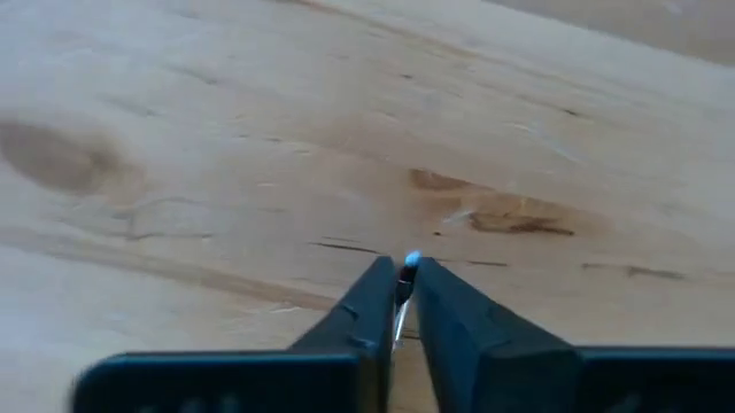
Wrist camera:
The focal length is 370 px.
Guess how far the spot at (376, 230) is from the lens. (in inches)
3.5 inches.

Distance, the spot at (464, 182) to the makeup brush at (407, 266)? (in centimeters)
2.5 centimeters.

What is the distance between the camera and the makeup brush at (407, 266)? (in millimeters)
94 millimeters.

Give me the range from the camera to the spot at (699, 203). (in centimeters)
9.7 centimeters.

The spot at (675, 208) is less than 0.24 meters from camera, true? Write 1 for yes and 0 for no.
1

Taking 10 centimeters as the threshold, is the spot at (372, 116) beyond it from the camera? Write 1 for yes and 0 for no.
0

